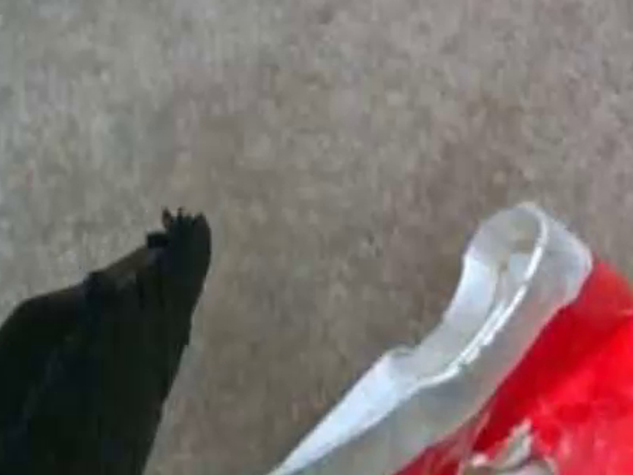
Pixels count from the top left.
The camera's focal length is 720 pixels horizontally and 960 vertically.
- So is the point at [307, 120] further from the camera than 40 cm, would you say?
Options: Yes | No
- No
